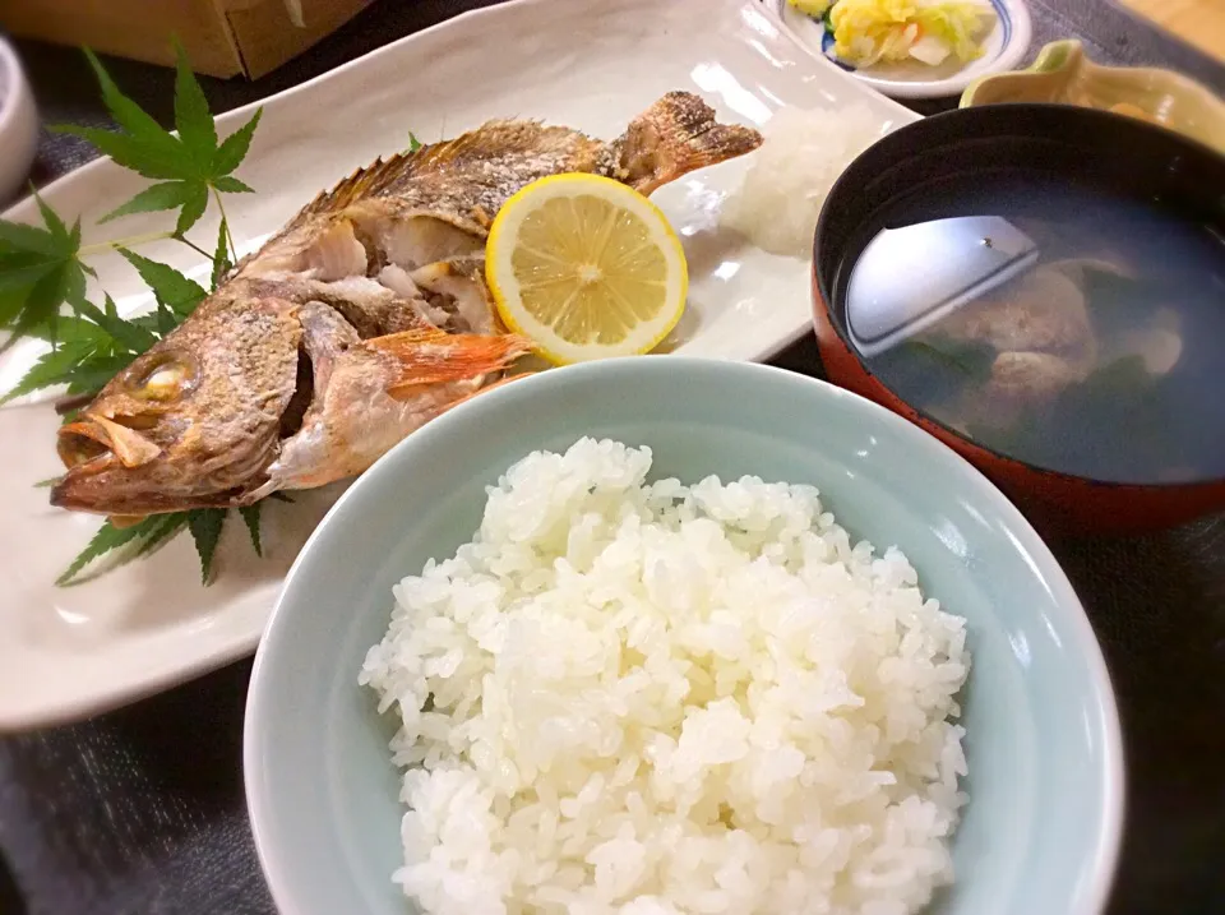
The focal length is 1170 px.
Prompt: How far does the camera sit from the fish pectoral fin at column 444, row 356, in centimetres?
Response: 31.8 centimetres

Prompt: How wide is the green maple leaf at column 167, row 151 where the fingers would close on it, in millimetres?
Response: 59 millimetres

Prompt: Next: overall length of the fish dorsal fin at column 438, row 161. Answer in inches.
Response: 3.6 inches

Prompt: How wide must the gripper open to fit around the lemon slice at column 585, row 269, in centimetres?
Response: 5.9 centimetres

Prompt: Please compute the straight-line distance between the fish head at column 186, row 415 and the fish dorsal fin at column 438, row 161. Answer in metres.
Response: 0.121 metres

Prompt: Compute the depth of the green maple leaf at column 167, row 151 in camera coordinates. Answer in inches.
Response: 12.8 inches

